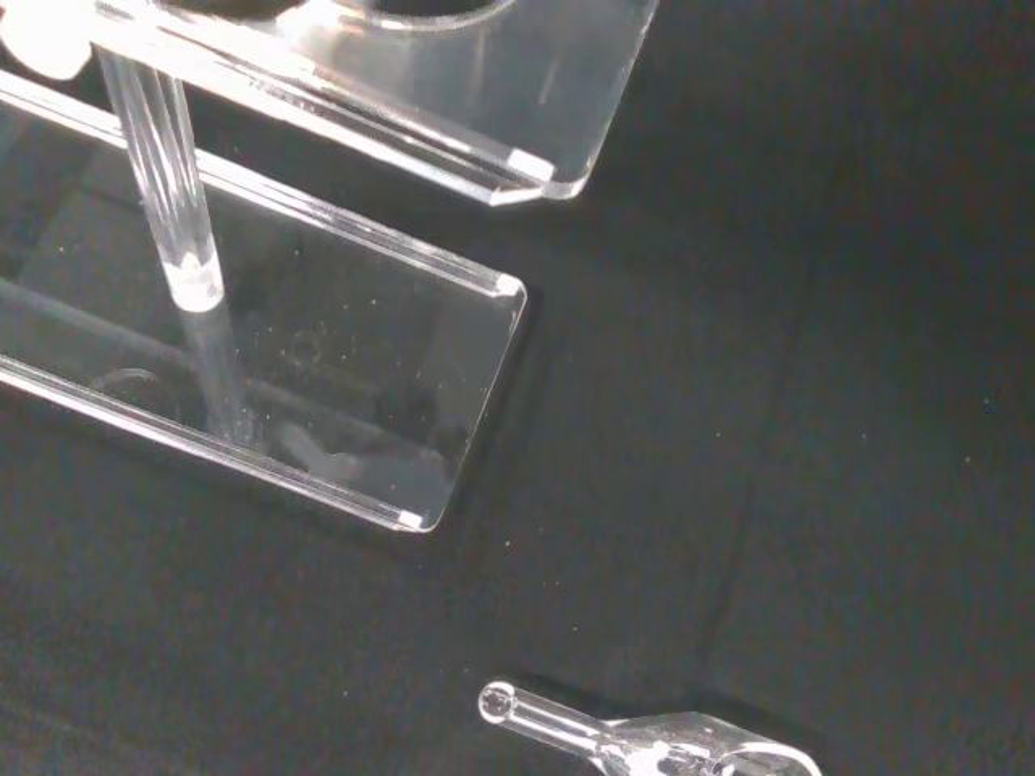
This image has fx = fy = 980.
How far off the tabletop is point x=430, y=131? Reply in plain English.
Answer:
Relative to the tabletop, the height of point x=430, y=131 is 0.185 meters.
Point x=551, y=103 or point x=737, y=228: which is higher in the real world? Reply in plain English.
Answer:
Of point x=551, y=103 and point x=737, y=228, point x=551, y=103 is higher.
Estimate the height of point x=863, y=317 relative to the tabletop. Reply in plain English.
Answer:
Measured up from the tabletop, point x=863, y=317 is at 0.000 meters.
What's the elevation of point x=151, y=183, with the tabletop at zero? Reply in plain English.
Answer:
Measured up from the tabletop, point x=151, y=183 is at 0.077 meters.
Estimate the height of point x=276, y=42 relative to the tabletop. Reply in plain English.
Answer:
Measured up from the tabletop, point x=276, y=42 is at 0.185 meters.
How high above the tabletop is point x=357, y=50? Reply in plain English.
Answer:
Point x=357, y=50 is 0.186 meters above the tabletop.
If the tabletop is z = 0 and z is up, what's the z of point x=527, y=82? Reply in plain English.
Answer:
Measured up from the tabletop, point x=527, y=82 is at 0.186 meters.
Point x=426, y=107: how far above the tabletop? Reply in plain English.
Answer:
Point x=426, y=107 is 0.186 meters above the tabletop.
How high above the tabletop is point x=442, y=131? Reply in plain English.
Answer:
Relative to the tabletop, the height of point x=442, y=131 is 0.185 meters.
